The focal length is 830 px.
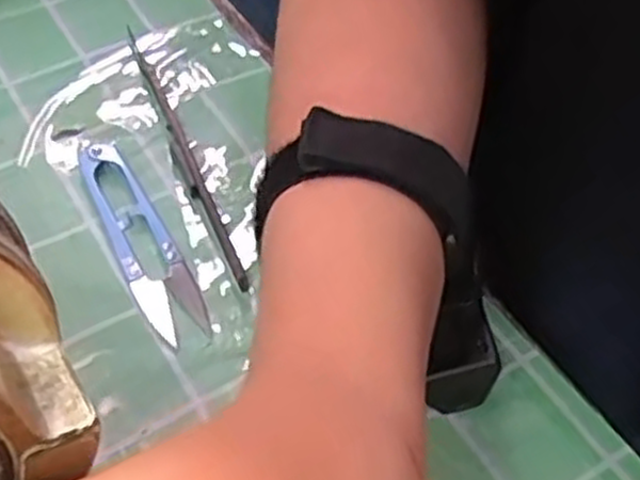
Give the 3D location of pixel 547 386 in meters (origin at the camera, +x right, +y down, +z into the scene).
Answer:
(0.087, 0.056, 0.319)

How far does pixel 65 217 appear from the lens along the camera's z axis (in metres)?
0.352

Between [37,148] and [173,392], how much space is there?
136 millimetres

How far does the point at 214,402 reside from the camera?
1.011 ft

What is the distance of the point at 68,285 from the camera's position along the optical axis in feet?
1.088

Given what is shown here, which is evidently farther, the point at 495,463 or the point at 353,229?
the point at 495,463

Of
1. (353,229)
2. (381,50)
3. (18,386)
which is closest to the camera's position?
(18,386)

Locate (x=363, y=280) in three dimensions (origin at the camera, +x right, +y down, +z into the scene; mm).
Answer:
(11, 10, 211)

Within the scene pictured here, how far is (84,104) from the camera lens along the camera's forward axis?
38.6 cm

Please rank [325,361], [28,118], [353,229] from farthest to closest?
1. [28,118]
2. [353,229]
3. [325,361]

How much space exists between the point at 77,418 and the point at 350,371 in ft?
0.197

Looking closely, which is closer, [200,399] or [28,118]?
[200,399]

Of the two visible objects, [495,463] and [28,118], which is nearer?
[495,463]

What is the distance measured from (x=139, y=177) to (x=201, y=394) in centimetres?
11.0

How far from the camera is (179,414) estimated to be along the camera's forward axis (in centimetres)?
30.4

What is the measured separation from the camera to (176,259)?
1.107 feet

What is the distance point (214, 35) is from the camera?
42.7 centimetres

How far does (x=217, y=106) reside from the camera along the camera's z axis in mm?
396

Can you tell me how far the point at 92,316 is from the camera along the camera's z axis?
1.067ft

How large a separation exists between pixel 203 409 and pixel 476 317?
10.5 cm

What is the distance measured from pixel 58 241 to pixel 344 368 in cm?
19.7

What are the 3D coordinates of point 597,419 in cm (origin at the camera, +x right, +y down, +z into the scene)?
(10.4, 6.7, 31.2)

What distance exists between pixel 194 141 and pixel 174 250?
63 mm
